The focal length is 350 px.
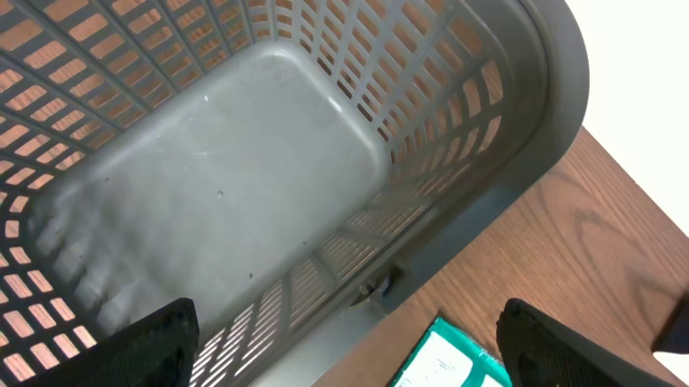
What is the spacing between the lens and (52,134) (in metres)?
0.319

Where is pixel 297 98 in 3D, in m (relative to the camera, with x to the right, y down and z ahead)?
(-0.061, -0.118, 0.431)

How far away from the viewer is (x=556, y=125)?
18.1cm

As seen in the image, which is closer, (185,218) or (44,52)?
(44,52)

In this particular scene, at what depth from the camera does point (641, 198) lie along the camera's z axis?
47.8 centimetres

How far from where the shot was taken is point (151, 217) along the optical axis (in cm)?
39.0

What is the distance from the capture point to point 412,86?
0.336 metres

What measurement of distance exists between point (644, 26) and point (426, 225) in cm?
37.4

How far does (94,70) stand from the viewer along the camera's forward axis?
30.0 cm

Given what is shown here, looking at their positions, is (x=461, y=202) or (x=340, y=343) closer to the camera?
(x=340, y=343)

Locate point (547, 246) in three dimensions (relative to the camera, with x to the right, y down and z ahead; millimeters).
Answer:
(262, 69, 454)

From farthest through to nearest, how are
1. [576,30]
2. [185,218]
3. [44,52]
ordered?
[185,218] > [44,52] > [576,30]

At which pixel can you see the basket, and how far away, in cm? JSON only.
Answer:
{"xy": [517, 128], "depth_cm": 20.2}

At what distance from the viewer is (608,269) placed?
45.7cm

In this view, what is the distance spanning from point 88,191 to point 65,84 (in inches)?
5.56

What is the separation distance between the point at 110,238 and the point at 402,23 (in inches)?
14.75

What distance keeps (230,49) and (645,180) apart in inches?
22.24

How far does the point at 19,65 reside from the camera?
0.250 meters
